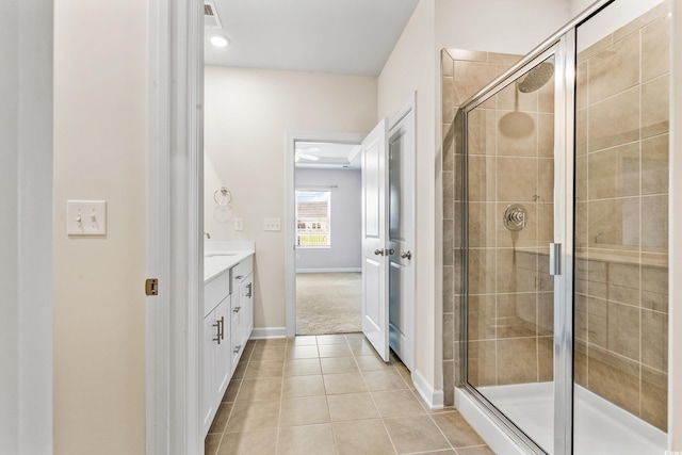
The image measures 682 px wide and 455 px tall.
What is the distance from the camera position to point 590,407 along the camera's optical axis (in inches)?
61.4

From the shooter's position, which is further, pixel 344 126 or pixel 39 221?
pixel 344 126

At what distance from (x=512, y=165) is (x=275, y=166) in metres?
2.05

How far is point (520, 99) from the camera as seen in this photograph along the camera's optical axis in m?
1.74

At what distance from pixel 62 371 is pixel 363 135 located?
280 centimetres

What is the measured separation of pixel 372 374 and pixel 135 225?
6.25ft

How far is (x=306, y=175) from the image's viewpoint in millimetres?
7289

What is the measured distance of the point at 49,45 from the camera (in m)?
0.33

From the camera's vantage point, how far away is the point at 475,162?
189cm

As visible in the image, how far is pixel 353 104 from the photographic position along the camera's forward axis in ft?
10.4

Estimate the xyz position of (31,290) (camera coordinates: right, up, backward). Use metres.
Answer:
(-0.29, -0.06, -0.30)

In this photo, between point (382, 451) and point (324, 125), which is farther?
point (324, 125)

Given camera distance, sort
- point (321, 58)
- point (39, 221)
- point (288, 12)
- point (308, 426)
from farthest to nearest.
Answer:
point (321, 58)
point (288, 12)
point (308, 426)
point (39, 221)

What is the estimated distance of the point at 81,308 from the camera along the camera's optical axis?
987 mm

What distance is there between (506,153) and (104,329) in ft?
6.76

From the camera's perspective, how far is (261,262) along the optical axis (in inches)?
121

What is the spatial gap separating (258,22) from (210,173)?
134 centimetres

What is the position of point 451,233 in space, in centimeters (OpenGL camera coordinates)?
(65, -4, -188)

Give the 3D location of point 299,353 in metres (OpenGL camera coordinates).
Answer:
(-0.35, -1.07, -2.71)

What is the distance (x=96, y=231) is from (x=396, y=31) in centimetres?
241

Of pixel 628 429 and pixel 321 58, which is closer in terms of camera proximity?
pixel 628 429

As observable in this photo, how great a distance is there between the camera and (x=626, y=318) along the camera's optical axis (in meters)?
1.60

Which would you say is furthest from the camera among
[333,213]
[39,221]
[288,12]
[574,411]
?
[333,213]
